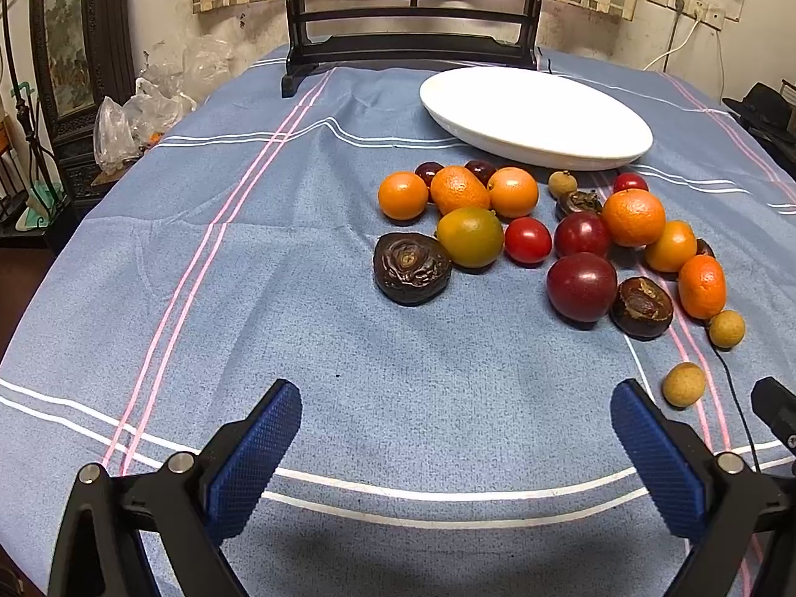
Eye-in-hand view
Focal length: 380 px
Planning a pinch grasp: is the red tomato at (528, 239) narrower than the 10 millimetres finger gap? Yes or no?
No

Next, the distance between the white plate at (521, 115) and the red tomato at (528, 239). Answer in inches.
9.5 inches

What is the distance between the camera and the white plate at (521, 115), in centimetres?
40.5 centimetres

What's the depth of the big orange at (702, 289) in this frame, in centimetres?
20.3 centimetres

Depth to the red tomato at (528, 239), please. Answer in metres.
0.232 metres

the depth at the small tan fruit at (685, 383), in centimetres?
16.6 centimetres

